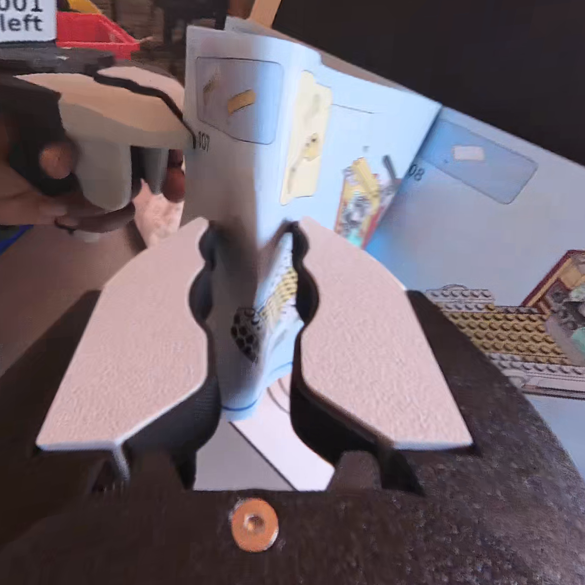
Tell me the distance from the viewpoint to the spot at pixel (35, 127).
16.1 centimeters.

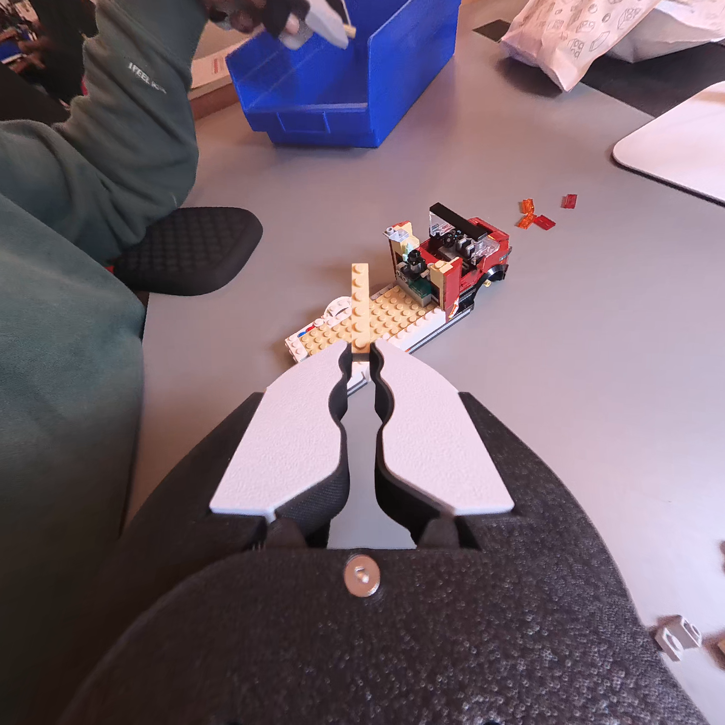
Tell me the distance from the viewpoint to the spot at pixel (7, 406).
18.2 centimeters.

